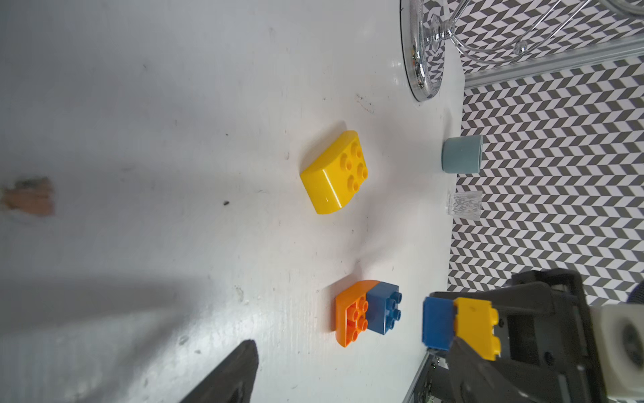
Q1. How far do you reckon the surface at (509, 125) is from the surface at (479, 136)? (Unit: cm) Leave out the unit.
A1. 31.0

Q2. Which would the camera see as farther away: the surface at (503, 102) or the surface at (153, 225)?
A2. surface at (503, 102)

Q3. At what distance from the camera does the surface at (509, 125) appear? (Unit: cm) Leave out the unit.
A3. 66.9

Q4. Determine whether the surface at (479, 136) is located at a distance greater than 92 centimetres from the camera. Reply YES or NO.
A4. NO.

